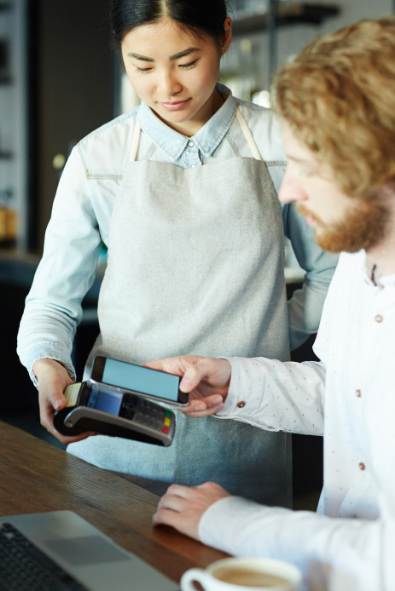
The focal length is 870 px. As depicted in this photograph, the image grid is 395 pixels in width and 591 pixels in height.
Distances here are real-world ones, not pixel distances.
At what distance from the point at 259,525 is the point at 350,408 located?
29 centimetres

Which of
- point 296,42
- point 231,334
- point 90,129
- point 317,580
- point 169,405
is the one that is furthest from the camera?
point 90,129

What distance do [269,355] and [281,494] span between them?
28 centimetres

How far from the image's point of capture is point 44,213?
20.3 feet

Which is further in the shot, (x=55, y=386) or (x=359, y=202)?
(x=55, y=386)

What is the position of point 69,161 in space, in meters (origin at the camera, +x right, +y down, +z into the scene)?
(-0.24, -0.25, 1.60)

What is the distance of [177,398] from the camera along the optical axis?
4.13 feet

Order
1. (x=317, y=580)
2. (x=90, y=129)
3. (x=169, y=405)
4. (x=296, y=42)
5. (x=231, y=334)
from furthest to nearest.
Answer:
(x=90, y=129) → (x=296, y=42) → (x=231, y=334) → (x=169, y=405) → (x=317, y=580)

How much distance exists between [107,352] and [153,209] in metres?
0.28

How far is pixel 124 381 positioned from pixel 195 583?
350 millimetres

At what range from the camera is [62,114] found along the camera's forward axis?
622cm

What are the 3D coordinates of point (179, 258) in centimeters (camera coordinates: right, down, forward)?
(-3, -7, 153)

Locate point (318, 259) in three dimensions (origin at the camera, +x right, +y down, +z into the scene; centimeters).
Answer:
(23, -7, 167)

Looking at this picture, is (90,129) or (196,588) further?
(90,129)

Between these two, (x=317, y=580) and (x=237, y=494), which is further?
(x=237, y=494)

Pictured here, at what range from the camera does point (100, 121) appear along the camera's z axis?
639cm

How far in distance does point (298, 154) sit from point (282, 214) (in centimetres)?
57

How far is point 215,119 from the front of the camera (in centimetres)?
159

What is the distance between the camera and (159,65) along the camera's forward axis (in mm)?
1474

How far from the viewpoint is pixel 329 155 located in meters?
1.01

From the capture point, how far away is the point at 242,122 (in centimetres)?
163

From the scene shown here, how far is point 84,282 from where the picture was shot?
1648mm

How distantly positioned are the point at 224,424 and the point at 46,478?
0.35 meters
